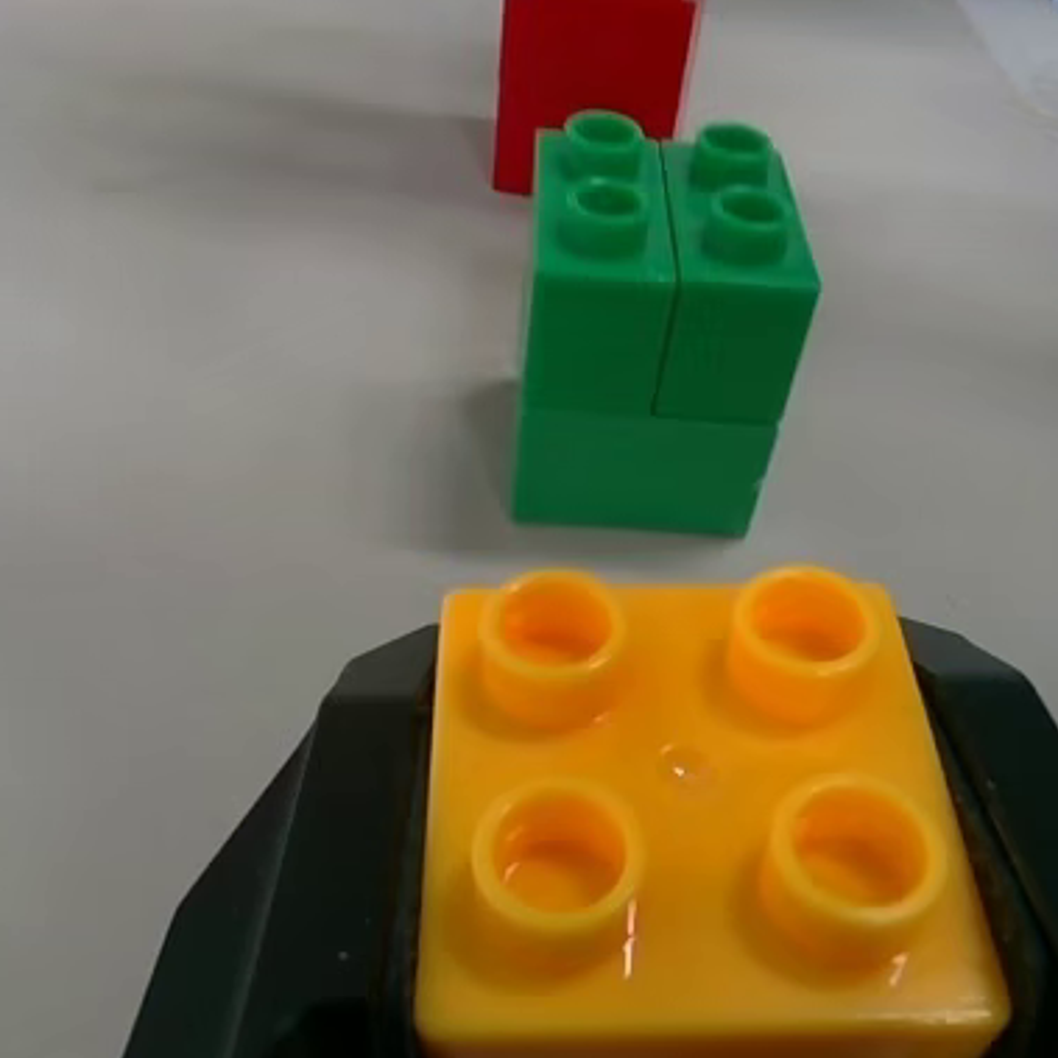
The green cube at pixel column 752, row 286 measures 15mm across.
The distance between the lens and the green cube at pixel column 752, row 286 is 115mm.
